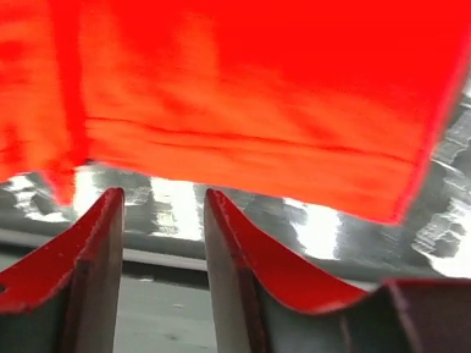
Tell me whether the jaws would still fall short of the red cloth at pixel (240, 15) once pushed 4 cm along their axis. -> yes
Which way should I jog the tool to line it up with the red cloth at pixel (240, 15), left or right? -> right
